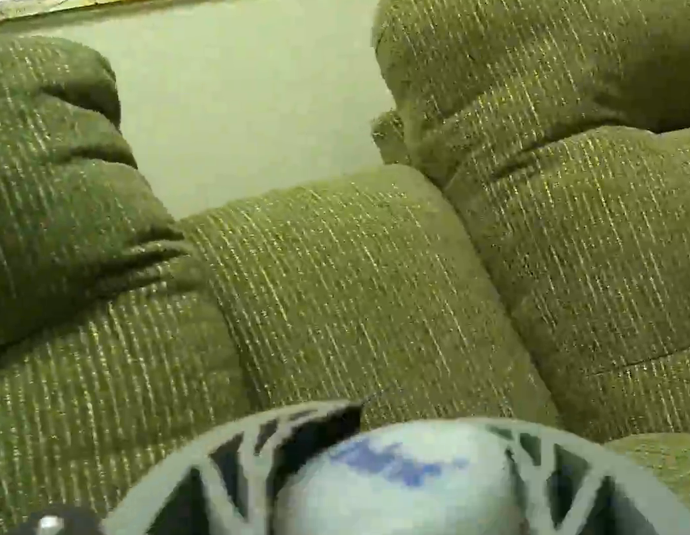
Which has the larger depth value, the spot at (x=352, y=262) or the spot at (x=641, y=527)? The spot at (x=352, y=262)
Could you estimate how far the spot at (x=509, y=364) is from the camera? 619 mm
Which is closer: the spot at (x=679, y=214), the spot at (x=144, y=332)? The spot at (x=144, y=332)
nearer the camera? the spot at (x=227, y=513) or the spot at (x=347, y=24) The spot at (x=227, y=513)
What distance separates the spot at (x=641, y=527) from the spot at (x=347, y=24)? 983 mm
